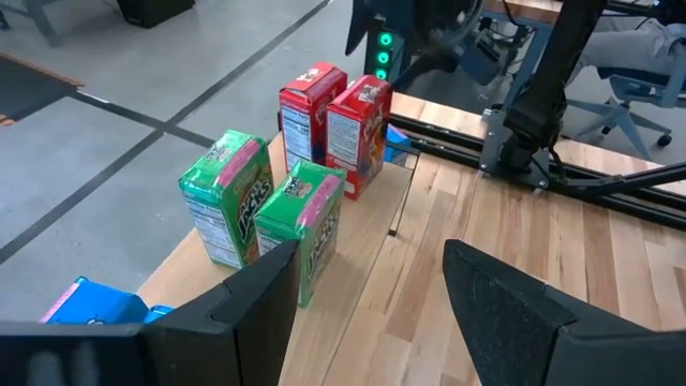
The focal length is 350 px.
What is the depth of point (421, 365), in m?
0.439
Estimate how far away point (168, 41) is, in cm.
277.2
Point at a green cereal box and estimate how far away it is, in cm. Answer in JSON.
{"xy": [227, 182], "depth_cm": 26.8}
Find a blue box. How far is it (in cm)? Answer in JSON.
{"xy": [91, 303], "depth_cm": 19.3}
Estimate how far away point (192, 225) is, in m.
1.584
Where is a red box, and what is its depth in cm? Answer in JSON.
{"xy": [358, 112], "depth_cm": 33.1}
